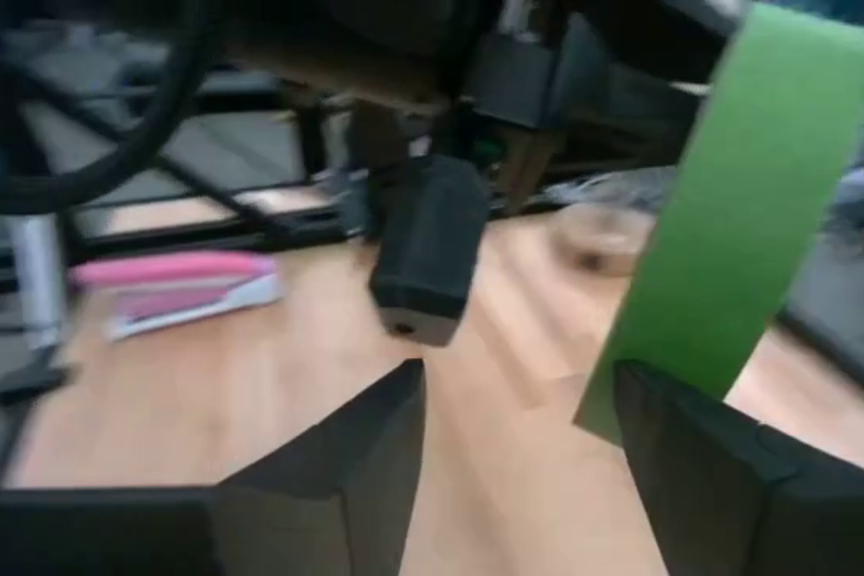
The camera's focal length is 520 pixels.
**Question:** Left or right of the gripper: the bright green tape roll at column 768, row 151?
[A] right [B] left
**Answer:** [A] right

